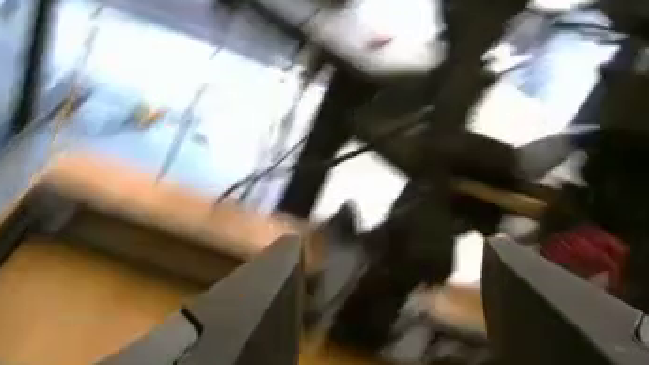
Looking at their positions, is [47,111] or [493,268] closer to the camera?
[493,268]

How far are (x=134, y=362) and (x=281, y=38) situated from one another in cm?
102.6

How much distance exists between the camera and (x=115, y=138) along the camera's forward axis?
222.8 cm

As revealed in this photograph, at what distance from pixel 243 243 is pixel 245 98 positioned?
2.236 metres

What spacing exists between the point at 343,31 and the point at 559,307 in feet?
3.329

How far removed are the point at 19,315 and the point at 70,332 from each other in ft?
0.147

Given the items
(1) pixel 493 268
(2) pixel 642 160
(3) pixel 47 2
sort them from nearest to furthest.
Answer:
(1) pixel 493 268 → (2) pixel 642 160 → (3) pixel 47 2

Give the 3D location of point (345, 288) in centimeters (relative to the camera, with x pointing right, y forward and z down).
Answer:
(2.2, 64.8, 11.2)

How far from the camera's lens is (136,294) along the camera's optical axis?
59.8 cm

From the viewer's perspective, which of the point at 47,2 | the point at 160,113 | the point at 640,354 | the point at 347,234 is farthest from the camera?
the point at 160,113

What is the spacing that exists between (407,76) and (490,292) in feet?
3.015

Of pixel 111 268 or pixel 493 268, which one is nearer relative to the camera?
pixel 493 268

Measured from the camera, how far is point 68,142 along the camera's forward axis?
2111 mm

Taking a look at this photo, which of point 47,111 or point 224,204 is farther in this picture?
point 47,111

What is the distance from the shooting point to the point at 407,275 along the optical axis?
1.866 ft

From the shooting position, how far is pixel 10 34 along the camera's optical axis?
263.9 centimetres

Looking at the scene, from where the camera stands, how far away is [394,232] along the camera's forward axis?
1.817ft

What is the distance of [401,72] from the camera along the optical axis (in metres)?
0.987

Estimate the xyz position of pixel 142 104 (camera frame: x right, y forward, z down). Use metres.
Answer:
(-0.745, 2.486, -0.320)

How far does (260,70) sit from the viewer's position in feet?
10.310

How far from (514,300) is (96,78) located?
2661 millimetres

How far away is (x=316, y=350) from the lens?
2.037 ft

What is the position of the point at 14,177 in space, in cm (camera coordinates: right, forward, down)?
(-96.9, 190.8, -1.6)
